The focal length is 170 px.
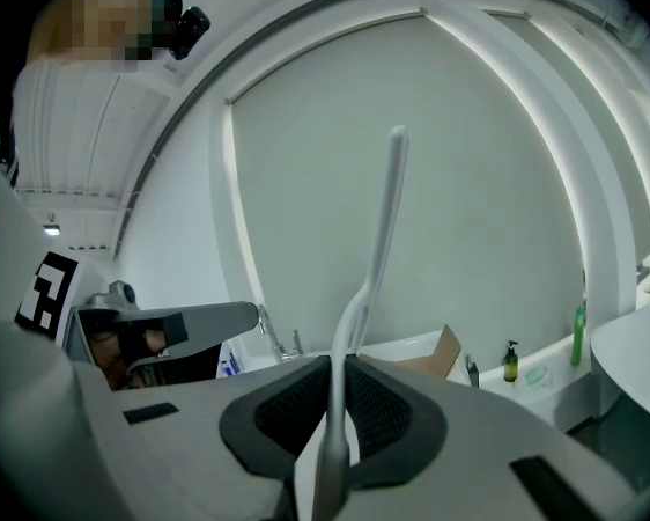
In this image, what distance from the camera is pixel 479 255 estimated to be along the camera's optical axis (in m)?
0.507

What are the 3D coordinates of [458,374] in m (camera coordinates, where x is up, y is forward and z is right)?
(-0.259, 0.286, 0.298)

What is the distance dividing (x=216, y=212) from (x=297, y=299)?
585 mm

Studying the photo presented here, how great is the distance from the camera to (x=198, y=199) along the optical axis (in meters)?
0.834

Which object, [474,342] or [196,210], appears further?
[196,210]

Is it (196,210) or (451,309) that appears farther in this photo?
(196,210)

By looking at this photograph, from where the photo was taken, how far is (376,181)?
64.7 centimetres

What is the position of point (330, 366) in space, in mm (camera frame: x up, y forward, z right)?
(-66, 100, 2)

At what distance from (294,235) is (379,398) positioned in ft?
2.520

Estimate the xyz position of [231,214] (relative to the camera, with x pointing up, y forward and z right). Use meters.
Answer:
(0.243, 0.870, -0.497)

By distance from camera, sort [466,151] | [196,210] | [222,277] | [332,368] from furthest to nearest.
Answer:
[196,210]
[222,277]
[466,151]
[332,368]

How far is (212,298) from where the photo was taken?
0.792 meters

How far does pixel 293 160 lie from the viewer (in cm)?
78.9

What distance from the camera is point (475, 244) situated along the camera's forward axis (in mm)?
511

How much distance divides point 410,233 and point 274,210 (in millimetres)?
625

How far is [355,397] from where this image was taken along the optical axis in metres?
0.084

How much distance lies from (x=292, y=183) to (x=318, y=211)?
0.206 meters

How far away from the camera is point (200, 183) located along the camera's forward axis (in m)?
0.829

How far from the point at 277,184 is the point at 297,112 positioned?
0.422 metres

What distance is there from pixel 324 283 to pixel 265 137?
2.848ft

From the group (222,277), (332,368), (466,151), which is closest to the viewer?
(332,368)

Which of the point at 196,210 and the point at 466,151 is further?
the point at 196,210

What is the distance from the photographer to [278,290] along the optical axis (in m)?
0.838
